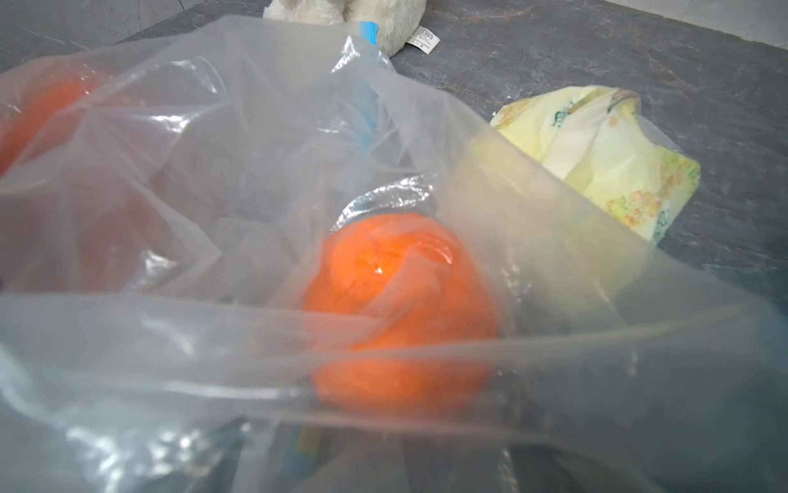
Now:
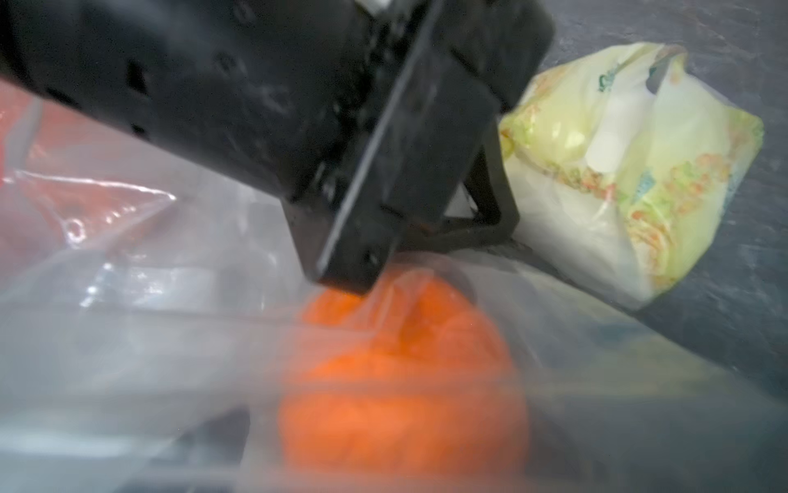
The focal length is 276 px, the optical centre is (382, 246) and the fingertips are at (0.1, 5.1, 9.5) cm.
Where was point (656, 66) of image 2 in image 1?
[611, 107]
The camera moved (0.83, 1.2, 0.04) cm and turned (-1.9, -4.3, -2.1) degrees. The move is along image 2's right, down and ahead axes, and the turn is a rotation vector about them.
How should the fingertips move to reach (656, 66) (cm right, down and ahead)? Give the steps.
Same point in image 1: (611, 107)
Lens distortion: small
Corrected for the turn = (611, 107) rotated by (1.9, 4.3, 2.1) degrees = (659, 95)
Shift in y = 95 − 66 = 29 px
Pixels from centre = 95 − 246 = -151 px
Depth = (focal length × move down − pixels from centre × move ahead) / shift = (276 × 1.2 − (-151) × 0.04) / 29 = (331.2 − (-6.04)) / 29 = 337.24 / 29 = 11.6 cm
Right of the camera ≈ 11.6 cm
Down from the camera ≈ -7.1 cm
Offset = (right, down, depth) − fingertips = (11.6, -7.1, 11.6) − (0.1, 5.1, 9.5) = (11.5, -12.2, 2.1) cm
Between the fingers? no
